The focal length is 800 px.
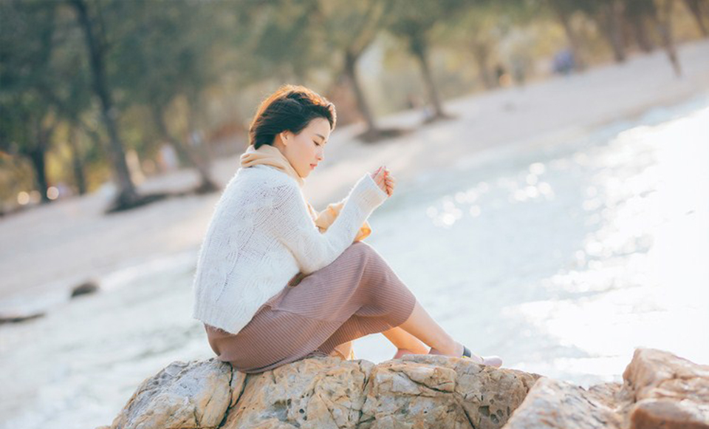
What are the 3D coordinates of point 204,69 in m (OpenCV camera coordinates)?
(-5.59, -5.37, 29.61)

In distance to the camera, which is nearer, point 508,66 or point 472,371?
point 472,371

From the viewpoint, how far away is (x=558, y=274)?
6871 millimetres

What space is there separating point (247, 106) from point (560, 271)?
4571cm

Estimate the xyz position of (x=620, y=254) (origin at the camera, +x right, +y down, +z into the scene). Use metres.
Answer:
(2.32, 0.34, 6.94)

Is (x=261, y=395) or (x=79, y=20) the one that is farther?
(x=79, y=20)

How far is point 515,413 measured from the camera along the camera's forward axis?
8.61 ft

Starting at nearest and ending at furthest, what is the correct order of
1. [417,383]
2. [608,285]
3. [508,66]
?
[417,383], [608,285], [508,66]

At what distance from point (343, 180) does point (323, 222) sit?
19.8 metres

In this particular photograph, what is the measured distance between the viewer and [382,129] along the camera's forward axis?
32.0 m

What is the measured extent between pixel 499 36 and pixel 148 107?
2447 cm

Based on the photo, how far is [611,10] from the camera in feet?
114

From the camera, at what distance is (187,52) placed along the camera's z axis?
28.1 metres

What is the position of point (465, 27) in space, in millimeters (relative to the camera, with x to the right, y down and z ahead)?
(4759, -7984, 34094)

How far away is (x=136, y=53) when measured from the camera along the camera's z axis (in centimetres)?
2694

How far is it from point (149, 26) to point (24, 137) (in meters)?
8.42

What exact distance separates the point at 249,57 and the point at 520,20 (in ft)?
42.4

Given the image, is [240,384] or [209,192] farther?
[209,192]

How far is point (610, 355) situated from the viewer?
4598 millimetres

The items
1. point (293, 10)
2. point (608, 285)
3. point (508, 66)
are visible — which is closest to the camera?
point (608, 285)

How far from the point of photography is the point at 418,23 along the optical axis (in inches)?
1242

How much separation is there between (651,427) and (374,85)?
7182 cm

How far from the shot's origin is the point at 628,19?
3838 cm
